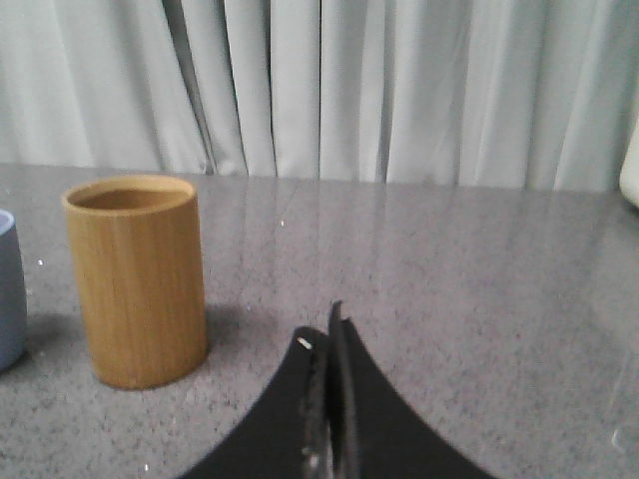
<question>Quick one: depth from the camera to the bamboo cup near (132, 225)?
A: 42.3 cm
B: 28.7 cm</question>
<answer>B</answer>
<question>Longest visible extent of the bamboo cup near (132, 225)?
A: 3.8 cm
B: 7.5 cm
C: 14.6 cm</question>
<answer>C</answer>
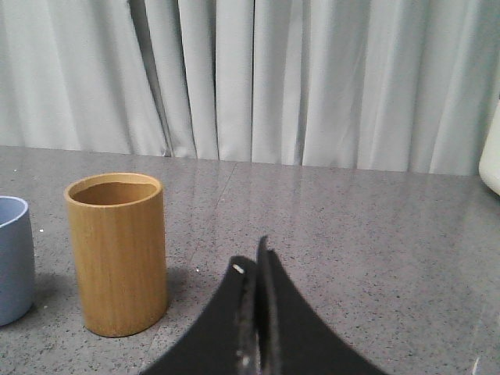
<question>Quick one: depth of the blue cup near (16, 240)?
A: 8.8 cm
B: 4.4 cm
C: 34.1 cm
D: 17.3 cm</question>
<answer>C</answer>
